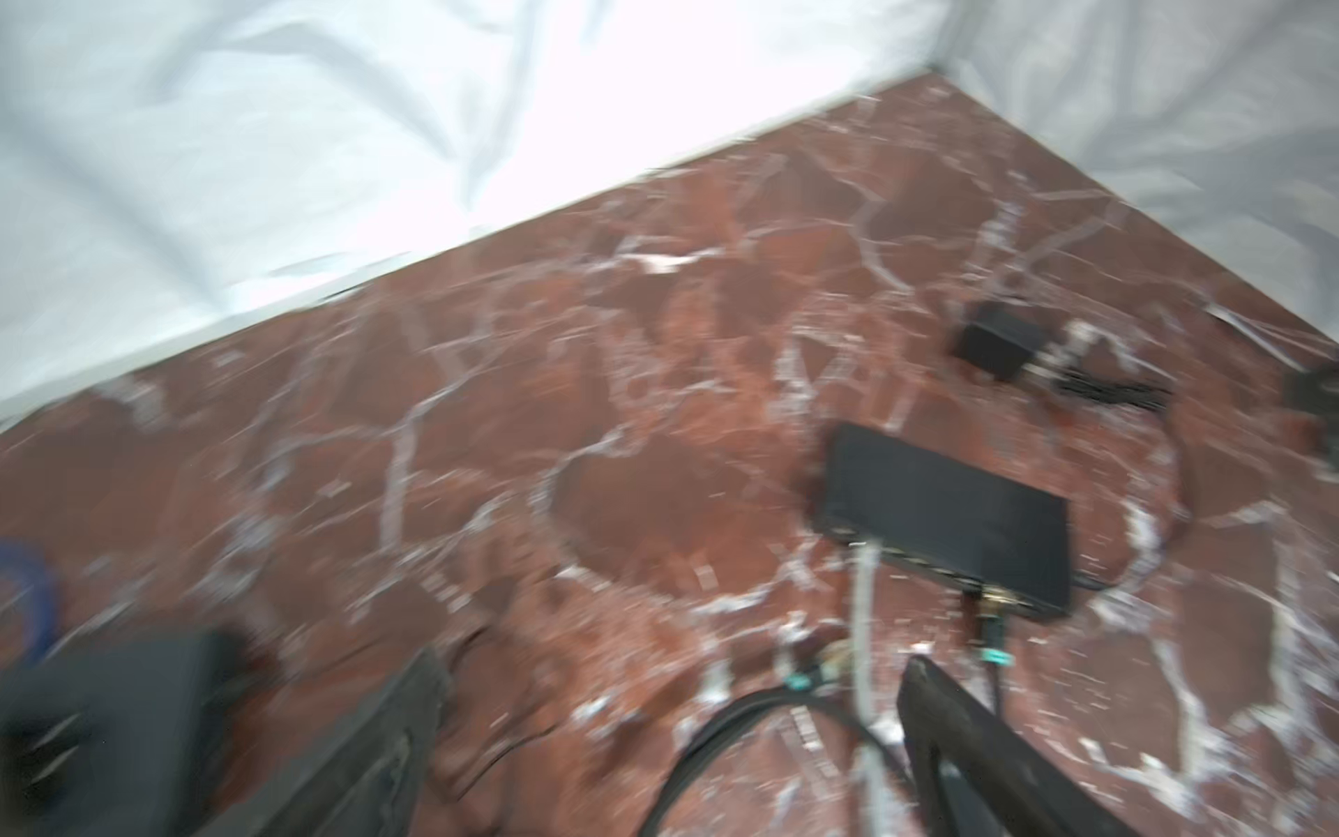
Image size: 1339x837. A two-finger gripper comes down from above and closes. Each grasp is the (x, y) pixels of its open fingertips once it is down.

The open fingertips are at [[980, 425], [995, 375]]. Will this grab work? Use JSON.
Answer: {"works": false, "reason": "finger_hits_object"}

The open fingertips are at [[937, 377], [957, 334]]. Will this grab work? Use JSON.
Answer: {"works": false, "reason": "finger_hits_object"}

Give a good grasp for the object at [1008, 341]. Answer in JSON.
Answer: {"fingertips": [[946, 315], [1040, 384]]}

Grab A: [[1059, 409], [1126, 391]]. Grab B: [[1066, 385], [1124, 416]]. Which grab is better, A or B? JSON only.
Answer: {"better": "A", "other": "too_narrow"}

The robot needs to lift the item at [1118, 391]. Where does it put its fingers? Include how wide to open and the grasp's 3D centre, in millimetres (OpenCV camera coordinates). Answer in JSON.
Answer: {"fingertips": [[1091, 437], [1094, 371]], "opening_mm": 58, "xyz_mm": [305, -10, 335]}

